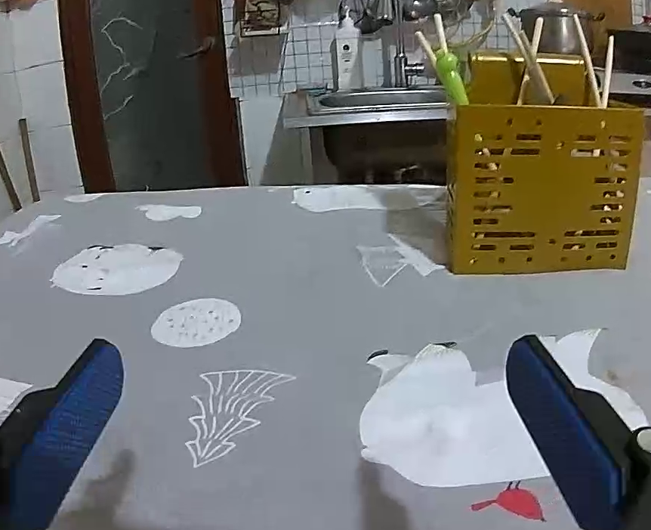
delta depth the green-handled utensil at (452, 79) vs point (498, 361), in centimeters? Digits only.
Answer:
8.0
Work out which of point (408, 249) and the sink counter at (368, 114) is closer to the camera.
Answer:
point (408, 249)
What depth would a depth sensor at the camera report for the grey patterned tablecloth at (282, 275), in centimeters? Digits only.
Answer:
36.2
which one closer to camera, the dark door at (150, 26) or the mustard-yellow slotted utensil holder at (543, 192)?
Answer:
mustard-yellow slotted utensil holder
How far is the green-handled utensil at (452, 79) located from the sink counter at (368, 114), in centimeters? Digits only.
Answer:
70.9
Estimate depth: point (359, 450). Use centimeters. Digits only.
Answer:
20.6
Point (49, 489) — depth, in centimeters? Digits only.
Answer:
7.0
What's the depth of point (487, 526) in this frame, in centimeters? Digits only.
Answer:
15.9
